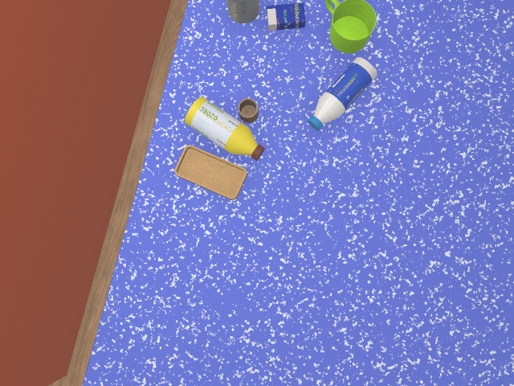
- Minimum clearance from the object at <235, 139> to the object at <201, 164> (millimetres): 16
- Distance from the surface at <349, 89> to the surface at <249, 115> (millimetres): 202
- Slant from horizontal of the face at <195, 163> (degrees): 0
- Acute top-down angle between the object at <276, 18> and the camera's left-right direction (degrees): 5
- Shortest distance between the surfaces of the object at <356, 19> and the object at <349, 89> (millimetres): 20
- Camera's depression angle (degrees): 83
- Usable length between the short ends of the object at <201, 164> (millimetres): 125
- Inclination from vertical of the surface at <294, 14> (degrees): 90
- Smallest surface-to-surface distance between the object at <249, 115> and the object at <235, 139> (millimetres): 10
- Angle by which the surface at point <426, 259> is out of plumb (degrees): 90
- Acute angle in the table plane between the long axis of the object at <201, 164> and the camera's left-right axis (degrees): 24
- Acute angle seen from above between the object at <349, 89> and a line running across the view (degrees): 48
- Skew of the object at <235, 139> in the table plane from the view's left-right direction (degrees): 34
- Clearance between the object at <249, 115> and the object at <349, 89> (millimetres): 98
